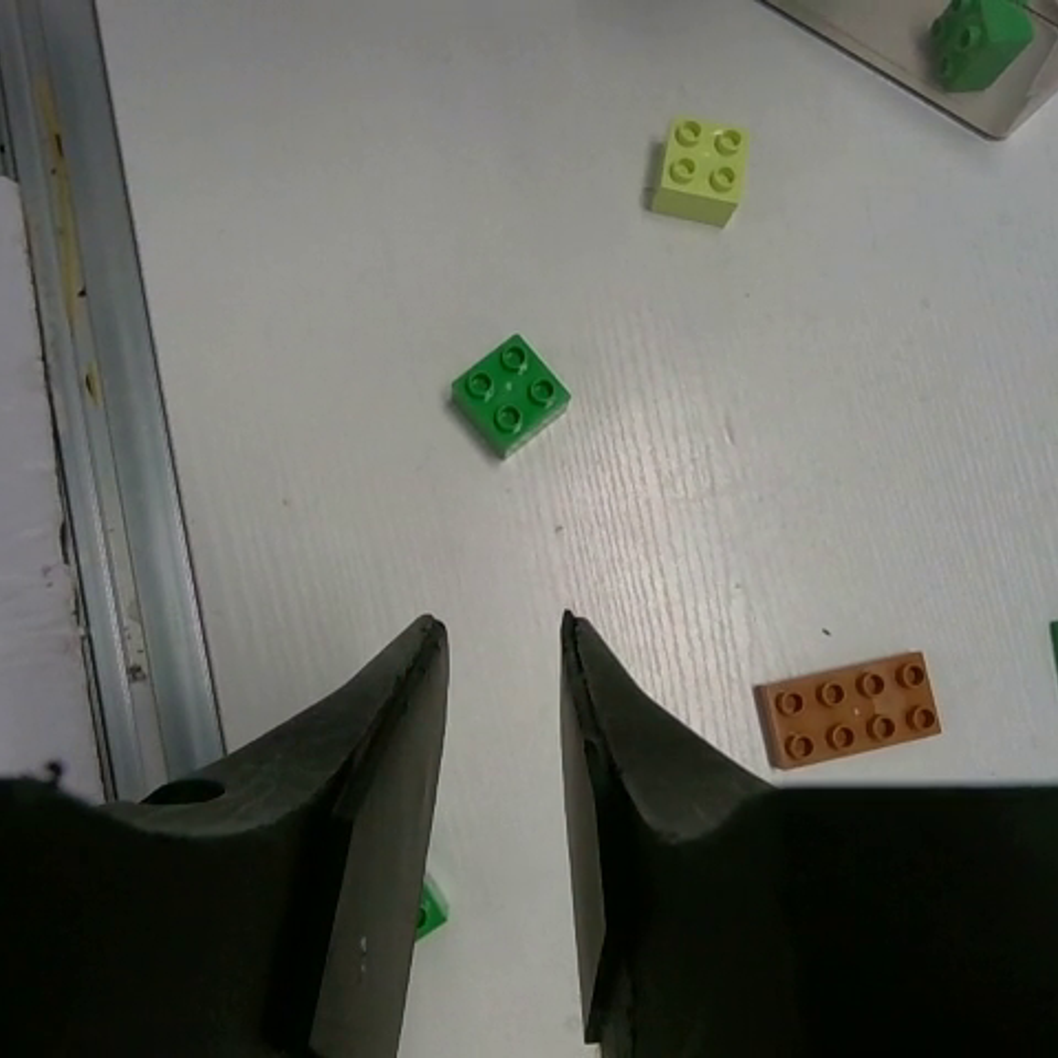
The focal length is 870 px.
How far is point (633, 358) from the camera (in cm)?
34.0
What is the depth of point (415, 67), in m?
0.350
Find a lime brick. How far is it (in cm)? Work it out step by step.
Position in the image: (706, 155)
Edges: (663, 162), (742, 180)
Size in pixels = √((742 − 663)² + (180 − 162)²) = 81 px
Physical size ≈ 3.1 cm
Distance = focal length × physical size ÷ size in pixels = 870 × 3.1 ÷ 81 = 33.3 cm
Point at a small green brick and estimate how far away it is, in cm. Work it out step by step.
Position in the image: (981, 34)
Edges: (931, 46), (1028, 46)
Size in pixels = 1028 − 931 = 97 px
Physical size ≈ 3.8 cm
Distance = focal length × physical size ÷ size in pixels = 870 × 3.8 ÷ 97 = 34.1 cm
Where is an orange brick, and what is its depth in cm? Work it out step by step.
Position in the image: (869, 706)
Edges: (765, 729), (930, 691)
Size in pixels = √((930 − 765)² + (729 − 691)²) = 169 px
Physical size ≈ 6.6 cm
Distance = focal length × physical size ÷ size in pixels = 870 × 6.6 ÷ 169 = 34.0 cm
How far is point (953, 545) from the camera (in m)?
0.341
